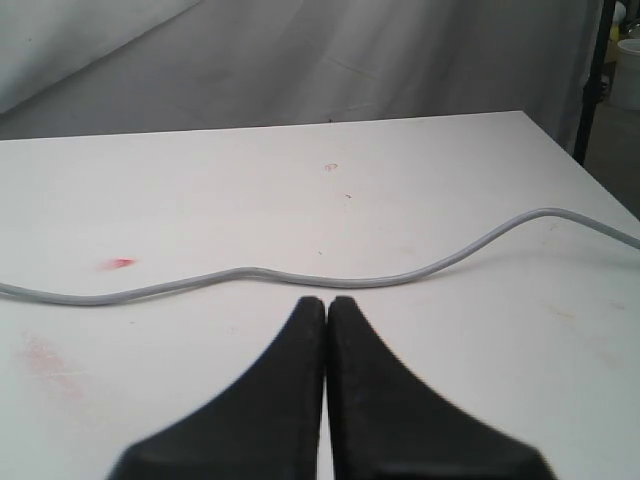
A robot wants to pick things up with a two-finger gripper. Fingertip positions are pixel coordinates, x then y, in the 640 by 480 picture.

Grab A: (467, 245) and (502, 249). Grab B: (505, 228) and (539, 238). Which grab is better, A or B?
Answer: B

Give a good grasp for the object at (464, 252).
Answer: [[474, 238], [496, 257]]

